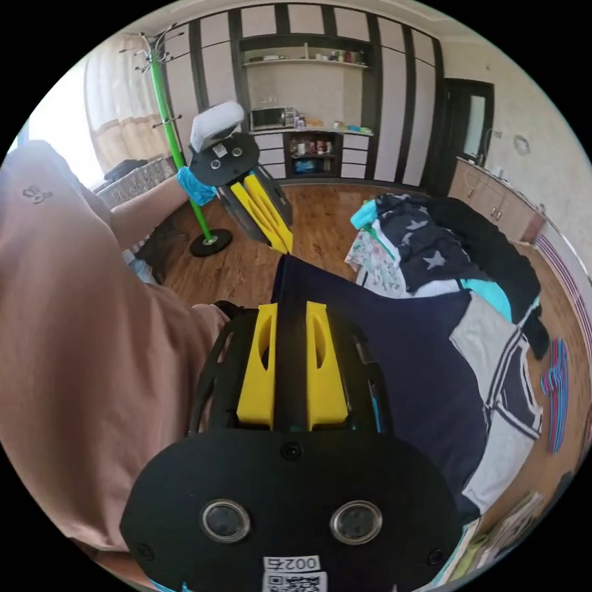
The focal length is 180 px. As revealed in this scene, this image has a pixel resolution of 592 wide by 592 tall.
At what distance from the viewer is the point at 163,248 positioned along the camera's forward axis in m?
2.312

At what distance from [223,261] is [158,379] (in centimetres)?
207.2

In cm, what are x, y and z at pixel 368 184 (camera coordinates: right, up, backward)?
(168.5, 259.9, -367.0)

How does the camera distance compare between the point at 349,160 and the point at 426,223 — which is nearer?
the point at 426,223

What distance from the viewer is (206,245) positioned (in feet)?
7.350

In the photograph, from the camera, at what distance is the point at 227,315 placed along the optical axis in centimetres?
39.4

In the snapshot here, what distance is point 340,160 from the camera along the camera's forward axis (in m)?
3.303

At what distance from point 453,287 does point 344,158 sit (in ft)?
13.248

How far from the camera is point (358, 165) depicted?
3.360 meters

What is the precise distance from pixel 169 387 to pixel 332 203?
3.399 metres

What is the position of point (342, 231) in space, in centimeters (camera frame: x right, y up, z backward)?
(62.5, 87.9, -237.6)

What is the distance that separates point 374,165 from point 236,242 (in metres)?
3.489

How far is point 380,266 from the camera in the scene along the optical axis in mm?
979

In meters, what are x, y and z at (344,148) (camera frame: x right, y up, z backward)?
(1.031, 3.103, -3.090)

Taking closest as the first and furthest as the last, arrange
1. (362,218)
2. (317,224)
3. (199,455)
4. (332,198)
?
1. (199,455)
2. (362,218)
3. (317,224)
4. (332,198)

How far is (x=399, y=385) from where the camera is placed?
362 mm

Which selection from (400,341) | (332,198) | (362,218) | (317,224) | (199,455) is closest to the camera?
(199,455)

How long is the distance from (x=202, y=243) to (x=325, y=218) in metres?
1.796

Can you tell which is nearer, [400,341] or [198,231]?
[400,341]

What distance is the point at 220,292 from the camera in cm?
172.9

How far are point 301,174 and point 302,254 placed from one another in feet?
8.944

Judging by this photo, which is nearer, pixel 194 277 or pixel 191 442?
pixel 191 442

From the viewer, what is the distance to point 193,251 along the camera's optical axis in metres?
2.201
